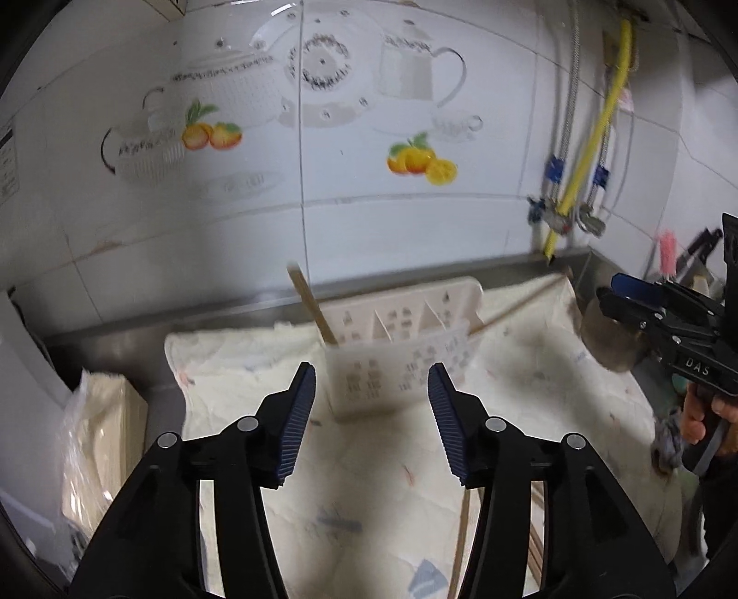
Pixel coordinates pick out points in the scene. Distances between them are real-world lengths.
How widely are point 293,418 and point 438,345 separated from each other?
213 mm

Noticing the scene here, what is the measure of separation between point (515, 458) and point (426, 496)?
26.0 cm

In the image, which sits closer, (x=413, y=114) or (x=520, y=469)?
(x=520, y=469)

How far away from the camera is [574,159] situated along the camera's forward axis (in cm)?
37.4

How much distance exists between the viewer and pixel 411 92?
256 mm

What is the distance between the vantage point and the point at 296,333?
340 mm

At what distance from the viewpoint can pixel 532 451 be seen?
0.212 ft

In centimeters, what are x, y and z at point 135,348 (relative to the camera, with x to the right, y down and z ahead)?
(-32.6, 6.9, 28.7)

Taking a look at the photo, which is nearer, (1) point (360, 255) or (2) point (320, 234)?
(2) point (320, 234)

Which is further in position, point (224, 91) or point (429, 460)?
point (429, 460)

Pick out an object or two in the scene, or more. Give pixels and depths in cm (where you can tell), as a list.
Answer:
- white slotted utensil caddy (397, 364): 27.7 cm
- plastic-wrapped pack (99, 443)

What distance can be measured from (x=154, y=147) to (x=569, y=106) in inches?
21.16

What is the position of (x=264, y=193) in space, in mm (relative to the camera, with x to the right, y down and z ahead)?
(-116, -113, 278)

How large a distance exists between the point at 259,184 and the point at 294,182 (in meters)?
0.038

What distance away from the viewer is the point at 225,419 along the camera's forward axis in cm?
30.0

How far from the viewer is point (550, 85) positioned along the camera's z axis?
0.919 feet

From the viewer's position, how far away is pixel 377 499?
0.818 ft

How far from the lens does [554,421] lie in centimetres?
31.5
